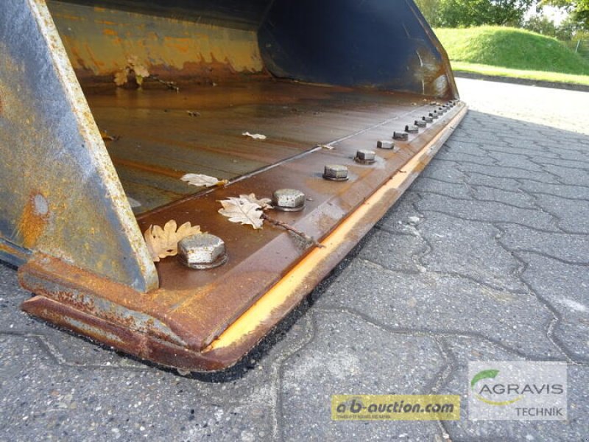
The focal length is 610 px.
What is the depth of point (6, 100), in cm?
44.6
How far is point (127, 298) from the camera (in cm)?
42.9
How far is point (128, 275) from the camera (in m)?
0.436
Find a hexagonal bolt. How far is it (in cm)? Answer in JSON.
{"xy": [202, 251], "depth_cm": 47.8}
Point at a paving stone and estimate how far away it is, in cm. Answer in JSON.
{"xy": [443, 306], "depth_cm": 59.8}
